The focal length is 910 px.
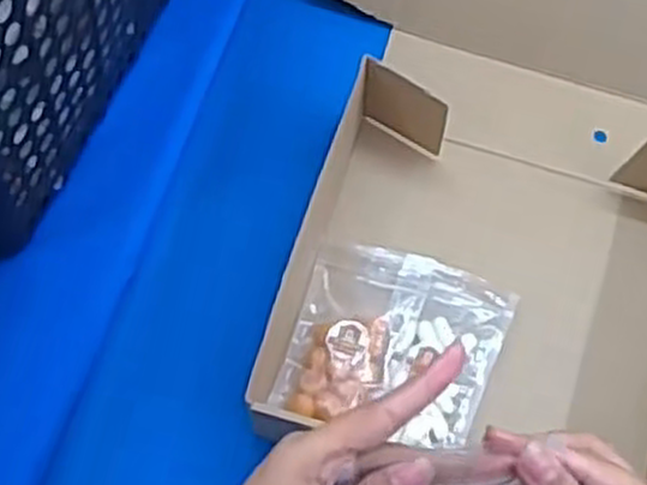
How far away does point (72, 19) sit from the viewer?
62.5 centimetres

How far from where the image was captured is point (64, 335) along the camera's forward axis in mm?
725

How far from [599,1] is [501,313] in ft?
1.05

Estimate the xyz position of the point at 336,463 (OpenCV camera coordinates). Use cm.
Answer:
(0.6, 9.3, 38.3)

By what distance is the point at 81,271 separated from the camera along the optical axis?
74.2 cm

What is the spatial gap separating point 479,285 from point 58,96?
0.37m

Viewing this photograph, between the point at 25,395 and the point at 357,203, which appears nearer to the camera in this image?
the point at 25,395

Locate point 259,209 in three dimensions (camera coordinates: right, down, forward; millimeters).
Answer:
(-57, -29, 808)

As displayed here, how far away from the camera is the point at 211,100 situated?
32.30 inches

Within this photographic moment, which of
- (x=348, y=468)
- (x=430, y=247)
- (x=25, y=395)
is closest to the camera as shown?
(x=348, y=468)

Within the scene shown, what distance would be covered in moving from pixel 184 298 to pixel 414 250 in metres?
0.20

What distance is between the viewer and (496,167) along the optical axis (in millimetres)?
820

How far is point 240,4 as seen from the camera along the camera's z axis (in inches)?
33.81

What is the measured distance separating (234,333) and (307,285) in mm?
73

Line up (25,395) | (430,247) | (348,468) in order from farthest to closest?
(430,247)
(25,395)
(348,468)

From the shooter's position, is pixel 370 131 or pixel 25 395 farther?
pixel 370 131

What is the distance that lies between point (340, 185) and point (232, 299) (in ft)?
0.45

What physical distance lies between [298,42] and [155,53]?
13.4 centimetres

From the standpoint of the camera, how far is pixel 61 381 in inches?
28.13

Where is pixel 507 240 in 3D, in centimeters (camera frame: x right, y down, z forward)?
(16.0, -0.2, 79.7)

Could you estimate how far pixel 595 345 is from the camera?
75.3 centimetres

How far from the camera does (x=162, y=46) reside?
0.82 metres
